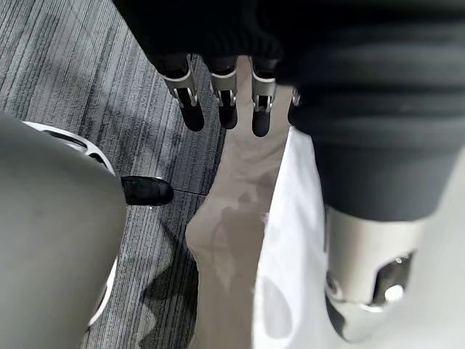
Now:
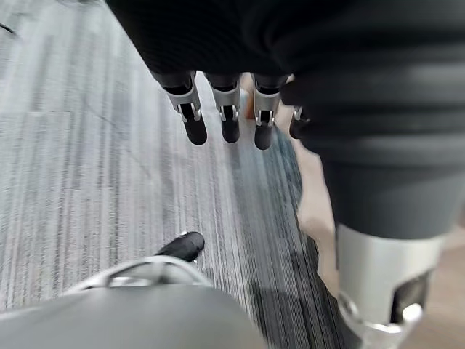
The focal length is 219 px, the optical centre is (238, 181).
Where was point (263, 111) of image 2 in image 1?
on the gripper
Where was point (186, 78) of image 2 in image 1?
on the gripper
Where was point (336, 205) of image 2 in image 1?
on the gripper
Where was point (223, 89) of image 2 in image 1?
on the gripper
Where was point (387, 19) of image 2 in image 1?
on the gripper
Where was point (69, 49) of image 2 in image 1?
out of view
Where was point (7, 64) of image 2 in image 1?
out of view
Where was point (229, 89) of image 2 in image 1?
on the gripper
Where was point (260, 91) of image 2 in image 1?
on the gripper
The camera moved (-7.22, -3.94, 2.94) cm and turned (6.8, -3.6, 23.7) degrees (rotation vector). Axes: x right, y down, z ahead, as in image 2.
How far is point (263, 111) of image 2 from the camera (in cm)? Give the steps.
Match in image 1: it moves with the camera, so can't triangulate
Estimated depth ≈ 17.2 cm
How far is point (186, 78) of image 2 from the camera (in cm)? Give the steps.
Match in image 1: it moves with the camera, so can't triangulate
Estimated depth ≈ 11.5 cm
